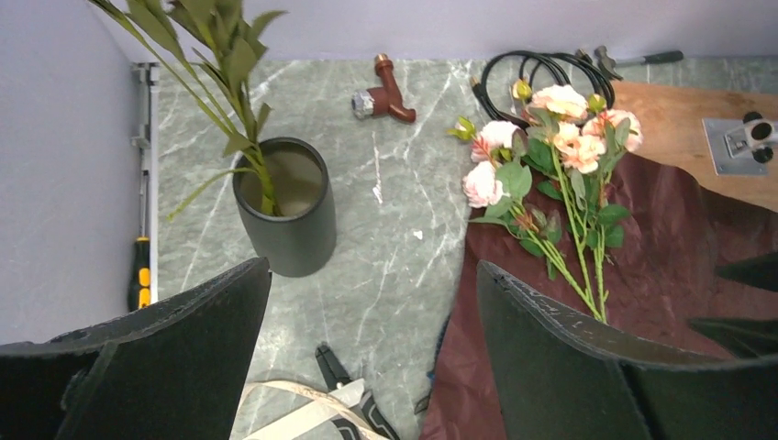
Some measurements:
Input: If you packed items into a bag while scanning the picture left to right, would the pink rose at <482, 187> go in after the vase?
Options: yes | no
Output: yes
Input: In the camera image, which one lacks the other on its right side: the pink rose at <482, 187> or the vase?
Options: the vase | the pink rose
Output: the pink rose
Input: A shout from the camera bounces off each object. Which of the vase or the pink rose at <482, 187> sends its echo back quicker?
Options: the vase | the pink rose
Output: the vase
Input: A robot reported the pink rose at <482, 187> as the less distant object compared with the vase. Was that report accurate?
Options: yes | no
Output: no
